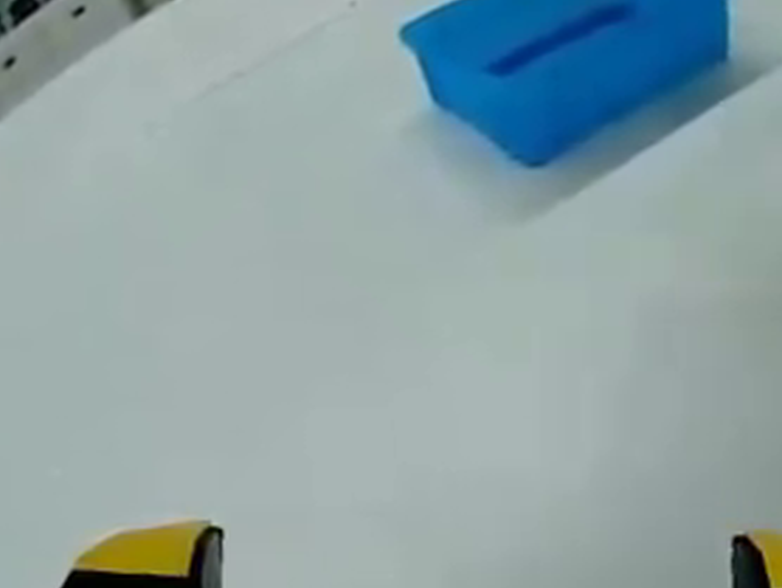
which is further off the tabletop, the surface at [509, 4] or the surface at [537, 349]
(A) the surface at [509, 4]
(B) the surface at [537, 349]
(A)
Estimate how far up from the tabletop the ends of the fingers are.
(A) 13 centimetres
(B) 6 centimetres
(B)
